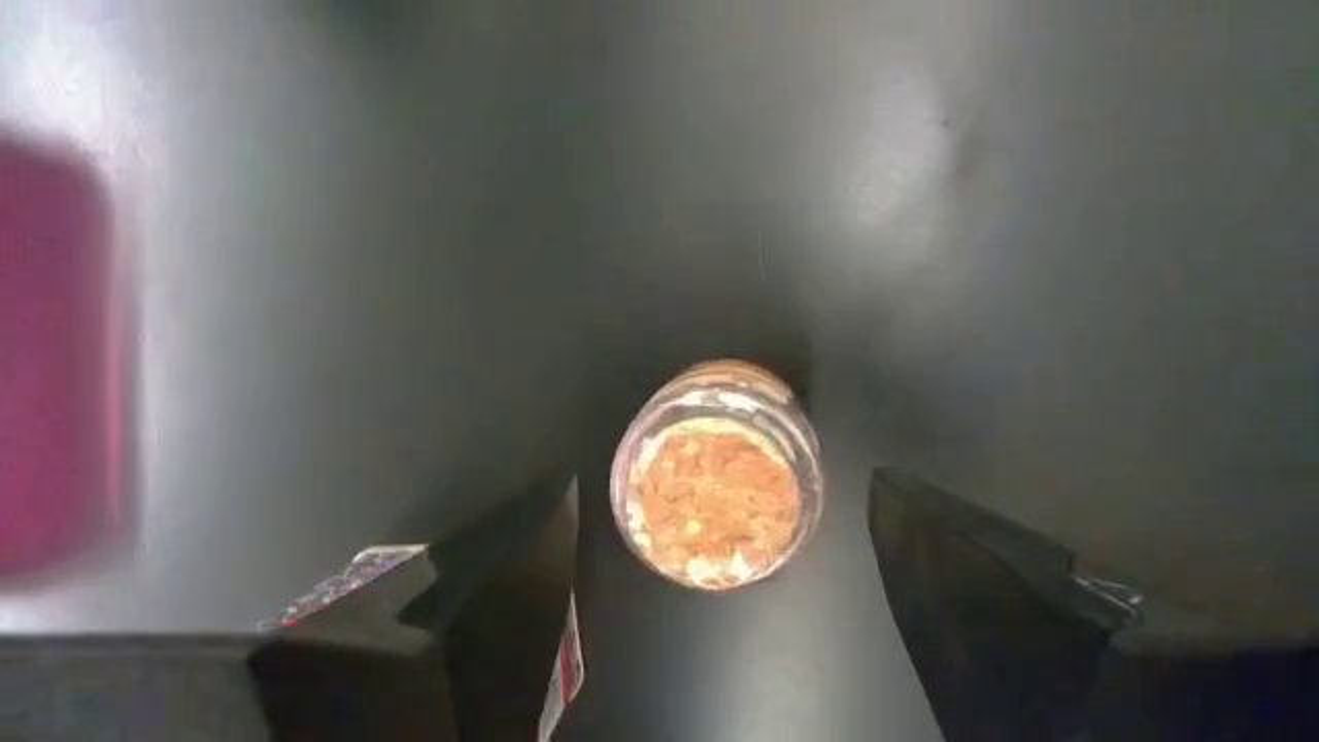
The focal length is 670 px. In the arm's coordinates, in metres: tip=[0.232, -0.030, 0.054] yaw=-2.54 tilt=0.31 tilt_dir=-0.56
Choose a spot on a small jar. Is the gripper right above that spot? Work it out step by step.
Small jar: pixel (716, 483)
Where the gripper would land: (728, 487)
Error right in the image ≈ -0.002 m
Error up in the image ≈ 0.000 m
Image right, in the arm's axes = (cos(yaw), sin(yaw)) = (cos(-2.54), sin(-2.54)) = (-0.824, -0.566)
Image up, in the arm's axes = (-sin(yaw), cos(yaw)) = (0.566, -0.824)
Move = error right · image right + error up · image up = -0.002 · (-0.824, -0.566) + 0.000 · (0.566, -0.824) = (0.002, 0.001) m
Target = tip + move = (0.232, -0.030) + (0.002, 0.001) = (0.234, -0.029) m
Distance to move = √(0.002² + 0.001²) = 0.002 m
Lined up (within 0.02 m)? 0.002 < 0.02, so yes
